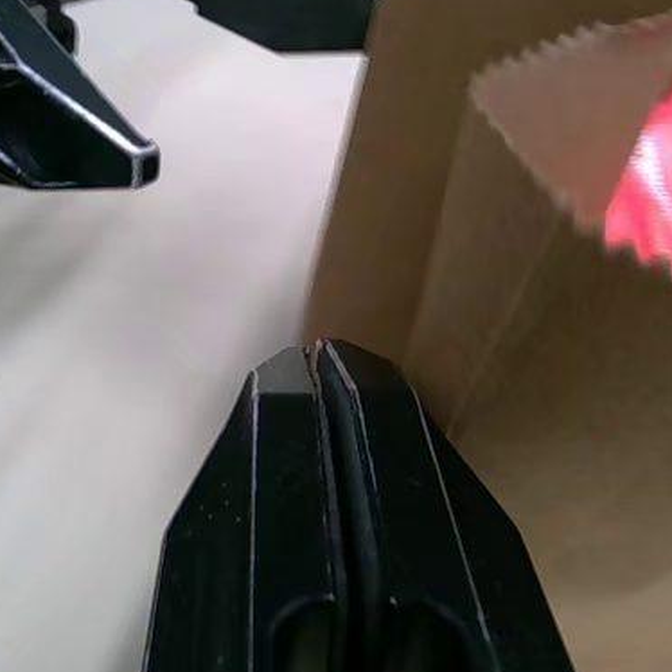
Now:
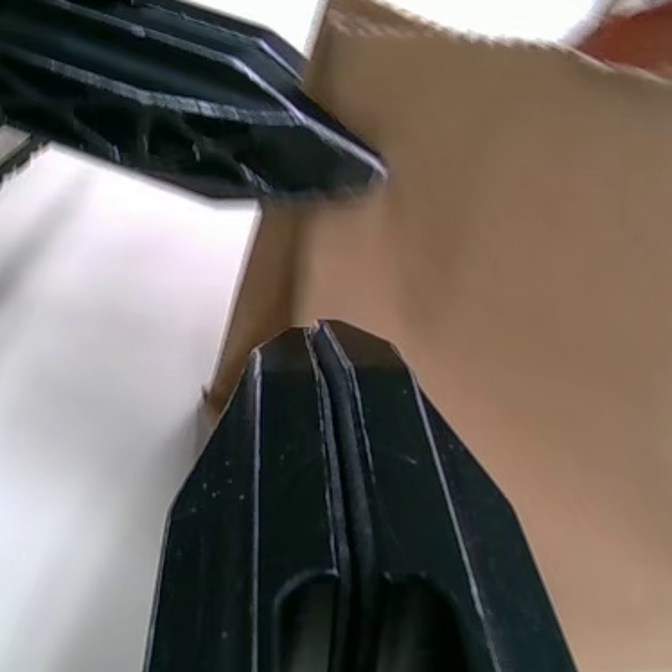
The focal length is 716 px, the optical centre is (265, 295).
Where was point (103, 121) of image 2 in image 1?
moved
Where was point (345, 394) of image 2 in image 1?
on the gripper
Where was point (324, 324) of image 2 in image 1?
on the gripper
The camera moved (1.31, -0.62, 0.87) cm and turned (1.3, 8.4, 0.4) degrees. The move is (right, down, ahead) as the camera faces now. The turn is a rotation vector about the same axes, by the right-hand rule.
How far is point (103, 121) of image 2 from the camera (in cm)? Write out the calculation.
Match in image 1: it moved, so can't triangulate
Depth: about 12.5 cm
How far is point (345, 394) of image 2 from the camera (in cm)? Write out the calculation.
Match in image 1: it moves with the camera, so can't triangulate
Depth: about 7.2 cm
